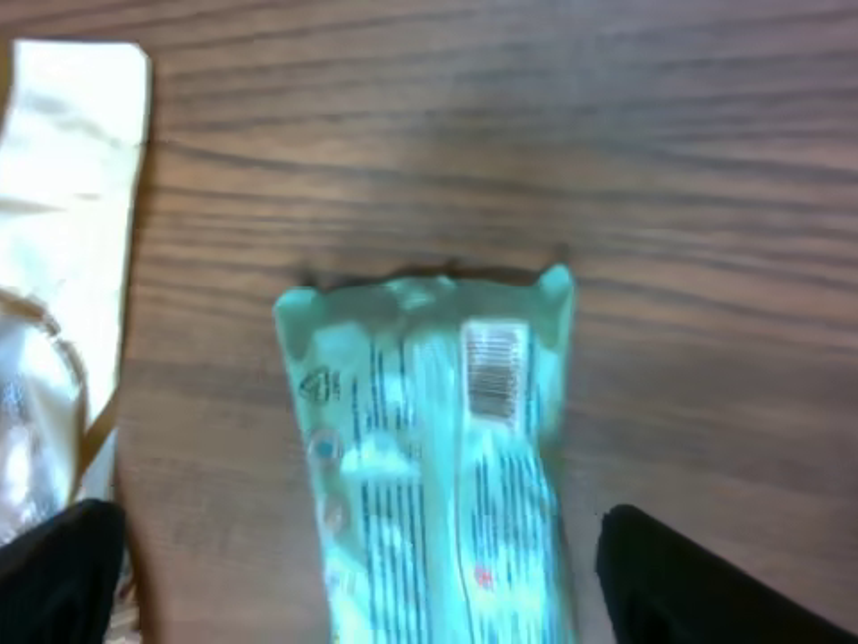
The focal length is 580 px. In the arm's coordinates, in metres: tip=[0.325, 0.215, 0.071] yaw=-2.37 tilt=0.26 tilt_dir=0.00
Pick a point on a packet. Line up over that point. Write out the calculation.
Packet: at (437, 457)
Spot straight below the gripper: (407, 396)
Offset right in the image ~ 0.009 m
Offset up in the image ~ -0.015 m
Image right, in the arm's axes = (cos(yaw), sin(yaw)) = (cos(-2.37), sin(-2.37)) = (-0.717, -0.697)
Image up, in the arm's axes = (-sin(yaw), cos(yaw)) = (0.697, -0.717)
Move = offset right * image right + offset up * image up = 0.009 * (-0.717, -0.697) + (-0.015) * (0.697, -0.717) = (-0.017, 0.004) m
Target = tip + move = (0.325, 0.215) + (-0.017, 0.004) = (0.308, 0.219) m
Distance to move = sqrt((-0.017)**2 + 0.004**2) = 0.017 m
Lined up to begin with (within 0.02 m)? 0.017 < 0.02, so yes
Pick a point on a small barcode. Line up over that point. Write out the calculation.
Small barcode: at (492, 369)
Spot straight below the gripper: (407, 396)
Offset right in the image ~ 0.022 m
Offset up in the image ~ 0.009 m
Image right, in the arm's axes = (cos(yaw), sin(yaw)) = (cos(-2.37), sin(-2.37)) = (-0.717, -0.697)
Image up, in the arm's axes = (-sin(yaw), cos(yaw)) = (0.697, -0.717)
Move = offset right * image right + offset up * image up = 0.022 * (-0.717, -0.697) + 0.009 * (0.697, -0.717) = (-0.010, -0.022) m
Target = tip + move = (0.325, 0.215) + (-0.010, -0.022) = (0.315, 0.193) m
Distance to move = sqrt((-0.010)**2 + (-0.022)**2) = 0.024 m
Lined up to begin with (within 0.02 m)? 0.024 >= 0.02, so no
